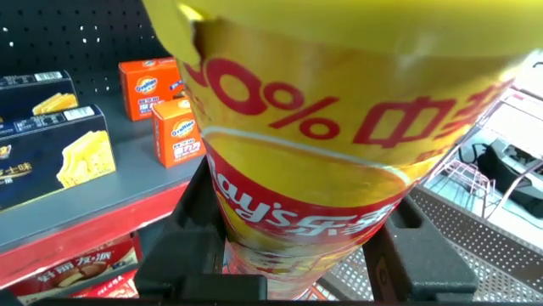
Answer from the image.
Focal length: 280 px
pixel (x=92, y=256) or pixel (x=183, y=285) nearer to camera
Answer in JSON.
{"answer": "pixel (x=183, y=285)"}
Is pixel (x=238, y=286) more distant from the camera than 9 centimetres? Answer in JSON.
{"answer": false}
What's the distance to pixel (x=244, y=233) from the camera position? [cm] Answer in JSON.
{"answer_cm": 8.1}
How far is pixel (x=183, y=285) away from pixel (x=238, y=286)? [cm] Answer in JSON.
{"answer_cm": 1.3}
